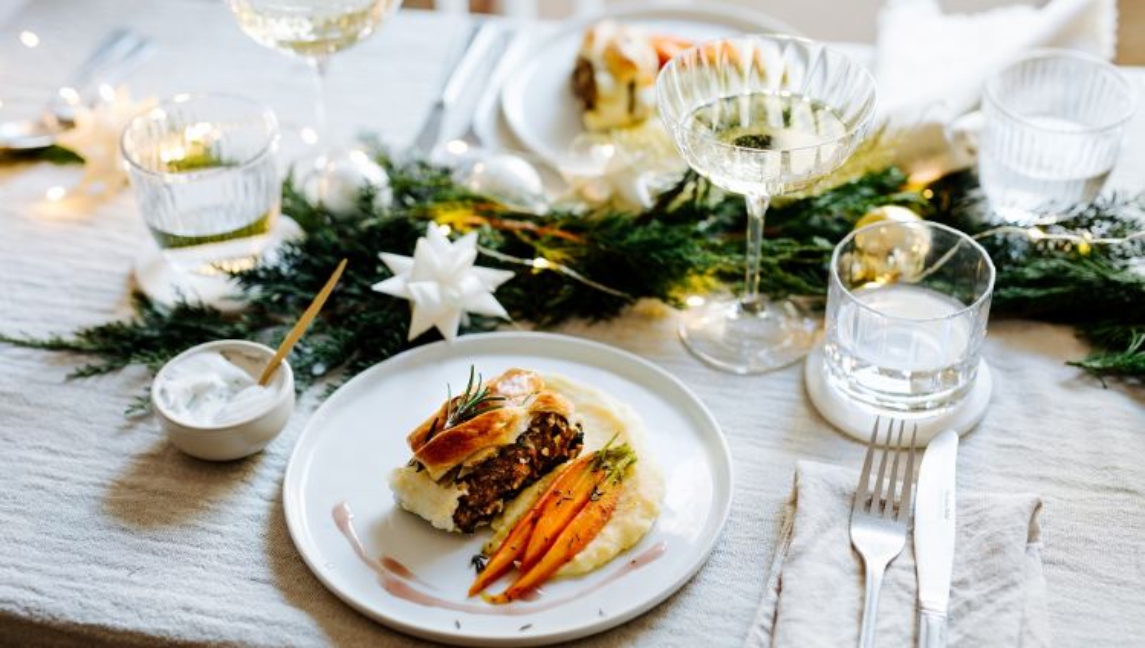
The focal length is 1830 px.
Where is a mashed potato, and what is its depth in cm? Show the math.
Location: (635, 485)
Edges: (586, 572), (610, 396)
Size in the image = √((610 - 586)² + (572 - 396)²) = 178 px
Real size ≈ 8.4 cm
Distance = focal length · real size / size in the image = 1830 · 8.4 / 178 = 86.4 cm
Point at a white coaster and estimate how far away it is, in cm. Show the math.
Location: (866, 413)
Edges: (807, 395), (985, 413)
Size in the image = √((985 - 807)² + (413 - 395)²) = 179 px
Real size ≈ 8.9 cm
Distance = focal length · real size / size in the image = 1830 · 8.9 / 179 = 91.0 cm
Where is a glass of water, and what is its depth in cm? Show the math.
Location: (907, 315)
Edges: (887, 408), (925, 222)
Size in the image = √((925 - 887)² + (408 - 222)²) = 190 px
Real size ≈ 9.5 cm
Distance = focal length · real size / size in the image = 1830 · 9.5 / 190 = 91.5 cm
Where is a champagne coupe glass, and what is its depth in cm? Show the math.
Location: (760, 158)
Edges: (742, 372), (772, 35)
Size in the image = √((772 - 742)² + (372 - 35)²) = 338 px
Real size ≈ 17.6 cm
Distance = focal length · real size / size in the image = 1830 · 17.6 / 338 = 95.3 cm
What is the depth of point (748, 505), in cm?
87.3
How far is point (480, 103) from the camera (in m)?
1.154
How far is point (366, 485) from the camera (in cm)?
88.2
